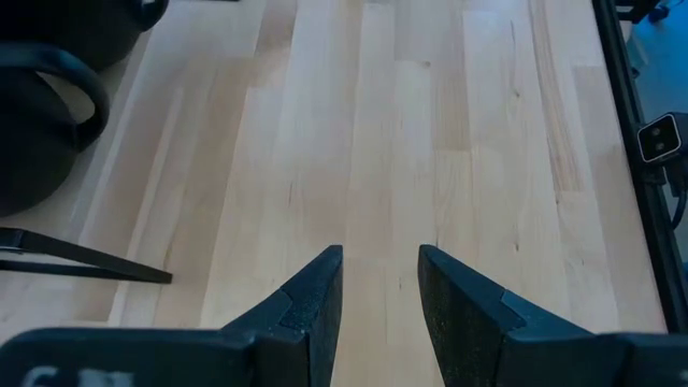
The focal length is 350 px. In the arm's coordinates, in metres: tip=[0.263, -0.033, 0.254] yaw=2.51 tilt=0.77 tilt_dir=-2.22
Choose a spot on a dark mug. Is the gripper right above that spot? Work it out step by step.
Dark mug: pixel (94, 28)
Going straight down, the gripper lands at: (354, 322)
Offset right in the image ≈ -0.184 m
Offset up in the image ≈ 0.177 m
Image right, in the arm's axes = (cos(yaw), sin(yaw)) = (cos(2.51), sin(2.51)) = (-0.807, 0.590)
Image up, in the arm's axes = (-sin(yaw), cos(yaw)) = (-0.590, -0.807)
Move = offset right × image right + offset up × image up = -0.184 × (-0.807, 0.590) + 0.177 × (-0.590, -0.807) = (0.044, -0.251) m
New position = tip + move = (0.263, -0.033) + (0.044, -0.251) = (0.307, -0.284) m
Distance to move = √(0.044² + (-0.251)²) = 0.255 m
Lined up (within 0.02 m)? 0.255 ≥ 0.02, so no
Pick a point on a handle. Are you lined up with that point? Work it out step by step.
Handle: pixel (37, 57)
Going straight down, the gripper lands at: (354, 322)
Offset right in the image ≈ -0.167 m
Offset up in the image ≈ 0.110 m
Image right, in the arm's axes = (cos(yaw), sin(yaw)) = (cos(2.51), sin(2.51)) = (-0.807, 0.590)
Image up, in the arm's axes = (-sin(yaw), cos(yaw)) = (-0.590, -0.807)
Move = offset right × image right + offset up × image up = -0.167 × (-0.807, 0.590) + 0.110 × (-0.590, -0.807) = (0.070, -0.187) m
New position = tip + move = (0.263, -0.033) + (0.070, -0.187) = (0.333, -0.220) m
Distance to move = √(0.070² + (-0.187)²) = 0.200 m
Lined up (within 0.02 m)? 0.200 ≥ 0.02, so no
